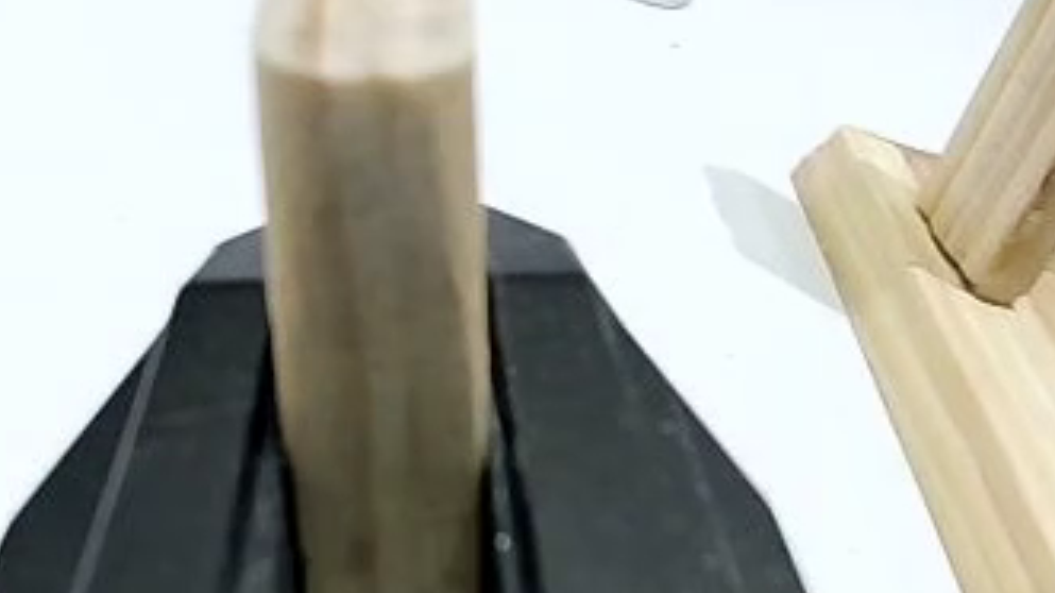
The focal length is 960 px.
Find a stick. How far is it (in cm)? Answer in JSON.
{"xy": [377, 231], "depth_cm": 5.8}
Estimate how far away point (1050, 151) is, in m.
0.26
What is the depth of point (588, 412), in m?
0.06
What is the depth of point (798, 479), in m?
0.24
